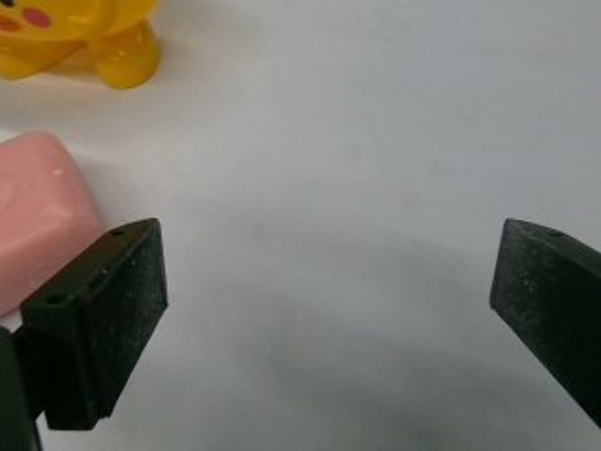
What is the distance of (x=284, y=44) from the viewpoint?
0.21 metres

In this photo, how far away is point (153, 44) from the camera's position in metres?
0.20

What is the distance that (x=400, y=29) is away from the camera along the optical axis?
0.691 ft

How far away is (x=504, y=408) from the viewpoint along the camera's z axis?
0.377 ft

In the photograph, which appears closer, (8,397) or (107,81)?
(8,397)

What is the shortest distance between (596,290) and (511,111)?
130 mm

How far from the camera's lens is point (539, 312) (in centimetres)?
8.2

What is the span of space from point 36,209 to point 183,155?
0.203 feet

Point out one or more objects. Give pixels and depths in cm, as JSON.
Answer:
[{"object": "bowl", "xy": [57, 36], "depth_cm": 16.8}]

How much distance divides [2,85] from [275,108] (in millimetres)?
141

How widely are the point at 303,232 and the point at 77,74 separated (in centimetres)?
14.8

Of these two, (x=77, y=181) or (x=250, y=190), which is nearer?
(x=77, y=181)

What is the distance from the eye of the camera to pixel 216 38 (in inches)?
8.41

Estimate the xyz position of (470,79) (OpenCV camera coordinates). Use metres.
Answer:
(0.078, -0.067, 0.188)

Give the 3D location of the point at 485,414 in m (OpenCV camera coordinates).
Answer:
(0.052, 0.053, 0.114)

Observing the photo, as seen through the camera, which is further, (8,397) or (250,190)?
(250,190)

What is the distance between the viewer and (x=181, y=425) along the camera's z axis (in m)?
0.12

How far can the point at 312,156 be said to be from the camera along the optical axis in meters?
0.17
